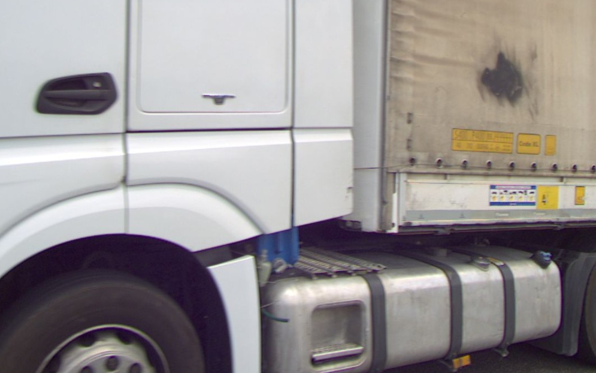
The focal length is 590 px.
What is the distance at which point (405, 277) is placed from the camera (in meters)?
3.39

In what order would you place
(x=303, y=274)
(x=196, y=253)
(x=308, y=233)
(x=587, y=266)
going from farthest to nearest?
(x=587, y=266) > (x=303, y=274) > (x=308, y=233) > (x=196, y=253)

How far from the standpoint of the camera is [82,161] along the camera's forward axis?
2.25 metres

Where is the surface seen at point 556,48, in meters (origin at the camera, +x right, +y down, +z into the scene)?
(1.64, -0.85, 3.85)

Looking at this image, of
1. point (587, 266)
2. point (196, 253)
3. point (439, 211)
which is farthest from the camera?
point (587, 266)

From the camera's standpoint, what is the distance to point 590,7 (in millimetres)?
3992

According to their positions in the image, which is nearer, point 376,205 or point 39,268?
point 39,268

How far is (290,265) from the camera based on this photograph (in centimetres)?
340

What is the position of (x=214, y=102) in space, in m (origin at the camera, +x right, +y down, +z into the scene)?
(-0.36, -0.35, 2.51)

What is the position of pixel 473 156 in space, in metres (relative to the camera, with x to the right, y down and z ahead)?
(1.01, -0.17, 3.52)

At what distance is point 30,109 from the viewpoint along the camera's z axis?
7.09 ft

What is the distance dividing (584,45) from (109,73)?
3.18 m

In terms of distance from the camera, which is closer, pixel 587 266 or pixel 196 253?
pixel 196 253

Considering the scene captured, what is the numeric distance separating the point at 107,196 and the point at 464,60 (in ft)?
7.39

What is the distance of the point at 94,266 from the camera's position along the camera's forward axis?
89.5 inches

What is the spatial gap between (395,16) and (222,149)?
121cm

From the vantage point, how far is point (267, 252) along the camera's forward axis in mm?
2686

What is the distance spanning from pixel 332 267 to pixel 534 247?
5.72ft

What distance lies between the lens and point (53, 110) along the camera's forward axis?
86.9 inches

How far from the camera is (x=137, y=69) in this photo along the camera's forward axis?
2332mm

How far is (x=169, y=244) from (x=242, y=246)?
35 cm

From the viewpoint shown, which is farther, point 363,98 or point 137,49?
point 363,98

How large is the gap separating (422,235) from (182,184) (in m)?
1.37
